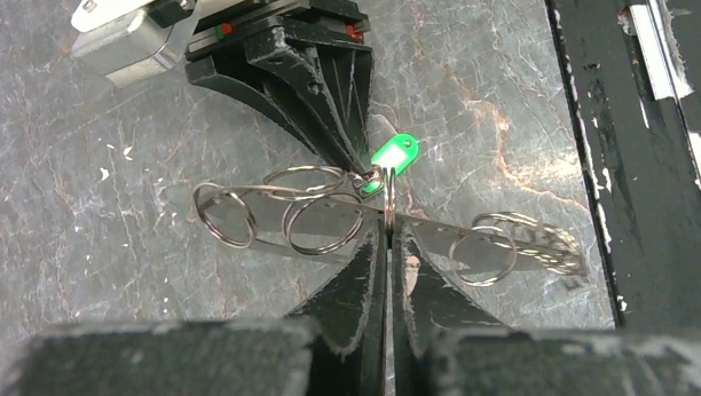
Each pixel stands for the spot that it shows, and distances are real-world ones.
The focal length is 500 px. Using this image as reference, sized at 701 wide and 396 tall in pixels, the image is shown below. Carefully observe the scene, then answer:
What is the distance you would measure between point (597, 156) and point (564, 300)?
0.091m

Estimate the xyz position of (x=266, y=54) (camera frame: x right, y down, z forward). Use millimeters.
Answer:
(-40, -69, 237)

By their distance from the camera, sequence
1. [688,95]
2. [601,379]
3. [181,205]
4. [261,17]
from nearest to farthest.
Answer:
[601,379]
[261,17]
[688,95]
[181,205]

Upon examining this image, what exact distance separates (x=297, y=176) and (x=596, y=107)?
0.674 ft

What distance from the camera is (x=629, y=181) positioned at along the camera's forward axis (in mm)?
285

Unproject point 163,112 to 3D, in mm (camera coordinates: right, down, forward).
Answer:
(-146, -68, 401)

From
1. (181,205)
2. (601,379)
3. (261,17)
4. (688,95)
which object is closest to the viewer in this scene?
(601,379)

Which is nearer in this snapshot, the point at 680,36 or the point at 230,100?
the point at 680,36

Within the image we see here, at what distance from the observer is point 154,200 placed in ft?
1.260

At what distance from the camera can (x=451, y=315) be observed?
0.264ft

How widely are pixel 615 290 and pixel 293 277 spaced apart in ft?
0.656

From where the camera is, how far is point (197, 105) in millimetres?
393

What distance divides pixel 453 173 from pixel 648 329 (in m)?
0.145

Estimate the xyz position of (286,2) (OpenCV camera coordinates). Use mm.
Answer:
(-30, -94, 235)

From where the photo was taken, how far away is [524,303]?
0.290 meters

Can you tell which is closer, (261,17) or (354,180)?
(261,17)

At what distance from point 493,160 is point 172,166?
0.779 feet

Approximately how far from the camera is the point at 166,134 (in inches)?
15.56

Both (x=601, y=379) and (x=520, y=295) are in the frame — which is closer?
(x=601, y=379)

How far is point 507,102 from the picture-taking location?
31.9cm

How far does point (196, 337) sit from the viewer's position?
0.117 feet

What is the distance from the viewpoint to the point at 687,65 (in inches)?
11.25

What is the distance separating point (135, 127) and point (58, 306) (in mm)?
143
